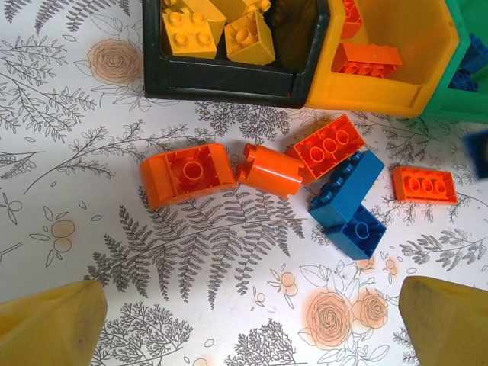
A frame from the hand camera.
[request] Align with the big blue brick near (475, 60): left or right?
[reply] Right.
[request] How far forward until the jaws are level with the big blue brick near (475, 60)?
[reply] 26.1cm.
